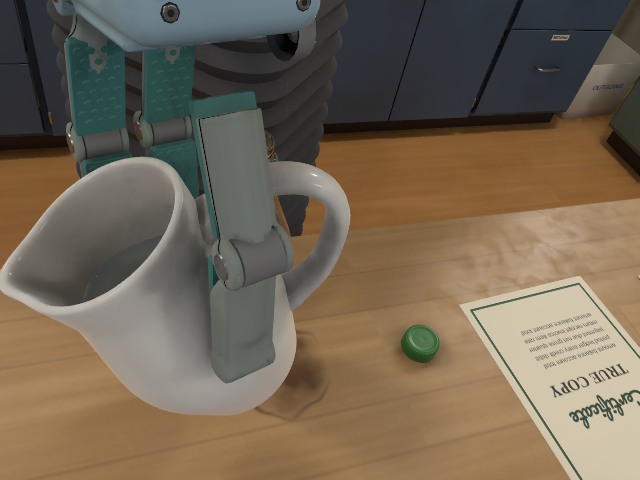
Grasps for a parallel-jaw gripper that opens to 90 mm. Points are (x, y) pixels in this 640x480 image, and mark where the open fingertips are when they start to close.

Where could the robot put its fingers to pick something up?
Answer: [[391, 330], [447, 361]]

